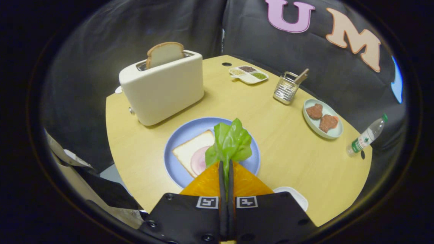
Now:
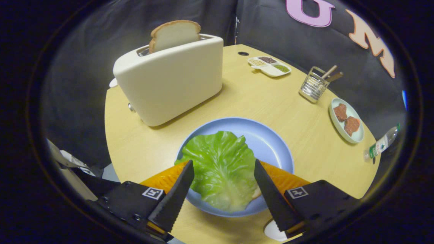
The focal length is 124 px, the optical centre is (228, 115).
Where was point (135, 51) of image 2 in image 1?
[135, 65]
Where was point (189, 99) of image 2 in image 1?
[176, 104]
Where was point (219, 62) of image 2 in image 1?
[200, 75]
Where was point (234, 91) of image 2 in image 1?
[215, 98]
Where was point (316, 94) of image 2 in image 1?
[289, 97]
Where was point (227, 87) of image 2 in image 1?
[209, 94]
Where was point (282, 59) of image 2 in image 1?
[262, 66]
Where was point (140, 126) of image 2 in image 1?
[137, 126]
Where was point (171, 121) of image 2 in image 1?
[162, 122]
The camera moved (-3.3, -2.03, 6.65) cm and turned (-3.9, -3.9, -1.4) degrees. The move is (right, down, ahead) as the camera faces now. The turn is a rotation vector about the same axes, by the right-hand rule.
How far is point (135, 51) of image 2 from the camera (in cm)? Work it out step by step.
In image 1: (135, 65)
Lens distortion: too large to triangulate
Estimated depth ≈ 15.6 cm
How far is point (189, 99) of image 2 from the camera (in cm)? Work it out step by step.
In image 1: (176, 104)
Lens distortion: small
Without the rotation = (176, 104) rotated by (3.9, 3.9, 1.4) degrees = (186, 95)
Disparity in y = 95 - 99 = -4 px, too small to triangulate
Estimated depth ≈ 25.4 cm
